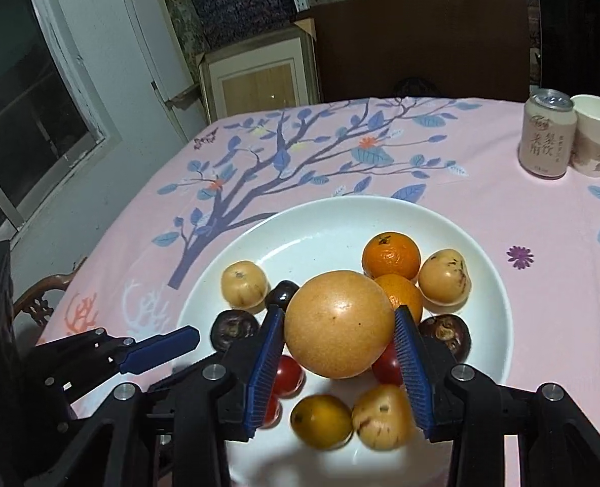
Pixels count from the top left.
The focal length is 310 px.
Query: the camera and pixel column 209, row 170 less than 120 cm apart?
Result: yes
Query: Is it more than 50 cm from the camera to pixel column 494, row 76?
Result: yes
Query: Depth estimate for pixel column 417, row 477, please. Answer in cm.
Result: The camera is 12.8 cm from pixel column 417, row 477.
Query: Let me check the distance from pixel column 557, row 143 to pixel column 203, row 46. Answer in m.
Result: The distance is about 1.702 m.
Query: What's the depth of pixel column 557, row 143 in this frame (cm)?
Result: It's about 23.1 cm away.
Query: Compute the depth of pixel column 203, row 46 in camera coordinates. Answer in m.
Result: Estimated at 1.389 m.
